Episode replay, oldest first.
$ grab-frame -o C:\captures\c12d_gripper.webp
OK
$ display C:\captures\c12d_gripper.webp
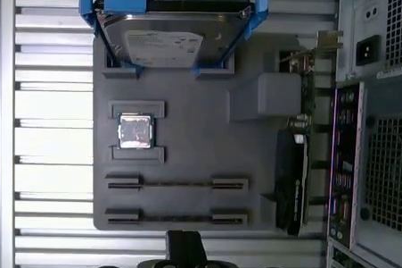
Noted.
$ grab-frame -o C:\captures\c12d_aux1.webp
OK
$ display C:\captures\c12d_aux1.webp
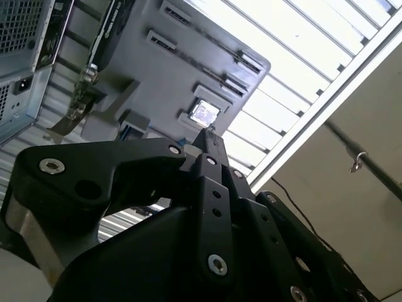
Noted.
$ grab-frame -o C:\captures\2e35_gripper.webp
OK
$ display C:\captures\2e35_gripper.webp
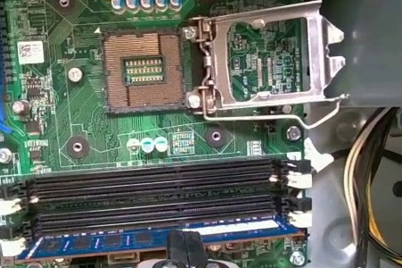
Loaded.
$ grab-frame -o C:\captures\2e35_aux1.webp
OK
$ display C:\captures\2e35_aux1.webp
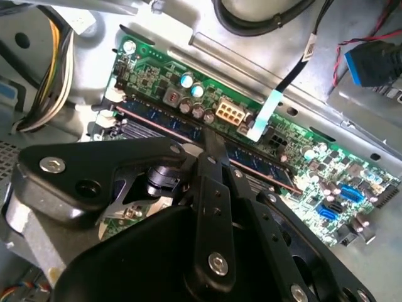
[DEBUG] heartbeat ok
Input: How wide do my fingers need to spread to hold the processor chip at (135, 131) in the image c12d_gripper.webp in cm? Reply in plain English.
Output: 3.5 centimeters
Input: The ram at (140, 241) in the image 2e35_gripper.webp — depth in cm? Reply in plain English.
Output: Roughly 17.7 centimeters from the viewpoint.
